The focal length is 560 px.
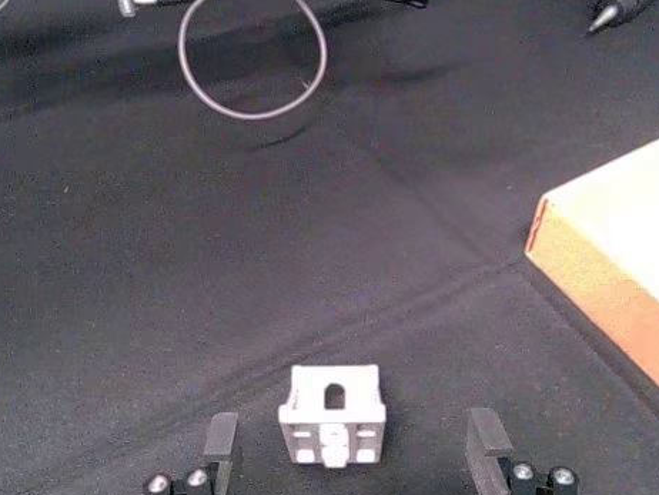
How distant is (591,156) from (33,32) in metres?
0.423

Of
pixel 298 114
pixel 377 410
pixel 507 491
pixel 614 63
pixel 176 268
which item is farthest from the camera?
pixel 614 63

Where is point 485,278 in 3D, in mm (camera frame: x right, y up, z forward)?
(74, -15, 270)

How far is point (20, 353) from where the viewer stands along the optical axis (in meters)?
0.253

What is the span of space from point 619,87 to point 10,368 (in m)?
0.385

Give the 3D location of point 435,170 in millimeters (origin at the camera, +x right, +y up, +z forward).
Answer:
(60, 44, 320)

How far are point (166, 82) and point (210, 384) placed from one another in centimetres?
23.7

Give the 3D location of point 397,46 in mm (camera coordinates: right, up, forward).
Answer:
(49, 145, 404)

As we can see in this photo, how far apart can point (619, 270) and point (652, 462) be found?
0.239 feet

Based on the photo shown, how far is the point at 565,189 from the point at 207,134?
0.689 feet

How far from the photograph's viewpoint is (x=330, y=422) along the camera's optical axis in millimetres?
186

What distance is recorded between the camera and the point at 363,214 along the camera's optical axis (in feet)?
0.983

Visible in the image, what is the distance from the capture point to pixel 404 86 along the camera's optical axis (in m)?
0.373

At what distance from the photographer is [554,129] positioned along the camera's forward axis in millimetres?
340

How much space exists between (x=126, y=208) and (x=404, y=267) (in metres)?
0.157

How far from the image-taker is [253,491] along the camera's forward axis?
0.692 feet

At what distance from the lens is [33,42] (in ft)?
1.413

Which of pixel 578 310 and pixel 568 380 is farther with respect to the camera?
pixel 578 310

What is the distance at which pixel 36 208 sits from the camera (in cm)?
31.2

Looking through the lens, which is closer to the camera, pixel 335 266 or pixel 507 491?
pixel 507 491

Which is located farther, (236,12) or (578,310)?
(236,12)

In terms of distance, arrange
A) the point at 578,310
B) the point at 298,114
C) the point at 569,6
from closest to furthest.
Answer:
the point at 578,310
the point at 298,114
the point at 569,6

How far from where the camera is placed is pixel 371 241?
0.944 feet
